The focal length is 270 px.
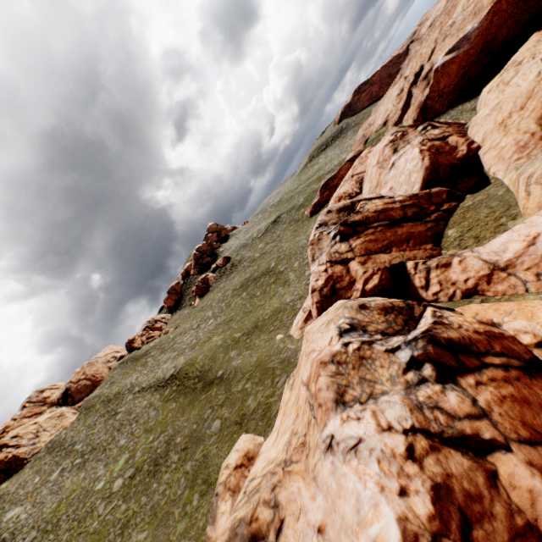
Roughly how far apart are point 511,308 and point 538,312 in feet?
3.93

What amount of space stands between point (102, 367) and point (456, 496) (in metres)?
66.4

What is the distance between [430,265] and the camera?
1964 centimetres

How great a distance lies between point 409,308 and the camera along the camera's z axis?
1583 cm

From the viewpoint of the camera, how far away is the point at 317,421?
1343cm

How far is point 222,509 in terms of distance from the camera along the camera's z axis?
53.6 feet

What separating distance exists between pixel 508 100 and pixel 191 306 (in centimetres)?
6244

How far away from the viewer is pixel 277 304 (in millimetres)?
35531

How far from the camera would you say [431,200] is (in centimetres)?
2498

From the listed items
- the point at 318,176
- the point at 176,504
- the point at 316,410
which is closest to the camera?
the point at 316,410

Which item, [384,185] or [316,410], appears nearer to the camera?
[316,410]

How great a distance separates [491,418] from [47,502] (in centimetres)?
4644

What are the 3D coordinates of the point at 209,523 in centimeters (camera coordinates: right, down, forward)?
(-367, 1510, 1619)

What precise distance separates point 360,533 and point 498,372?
8161 mm

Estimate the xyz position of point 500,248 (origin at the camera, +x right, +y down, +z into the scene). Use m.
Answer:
(14.50, -1.42, 17.09)

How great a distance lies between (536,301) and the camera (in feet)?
47.3

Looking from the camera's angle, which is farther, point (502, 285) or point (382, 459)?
point (502, 285)

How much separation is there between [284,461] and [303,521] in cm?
320

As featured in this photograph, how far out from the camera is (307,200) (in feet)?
197

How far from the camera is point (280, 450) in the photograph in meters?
16.1

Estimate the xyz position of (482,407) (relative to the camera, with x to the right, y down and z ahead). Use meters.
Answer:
(7.46, 4.83, 9.57)

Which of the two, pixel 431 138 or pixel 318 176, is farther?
pixel 318 176

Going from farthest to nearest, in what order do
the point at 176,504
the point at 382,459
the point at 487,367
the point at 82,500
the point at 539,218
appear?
the point at 82,500, the point at 176,504, the point at 539,218, the point at 487,367, the point at 382,459
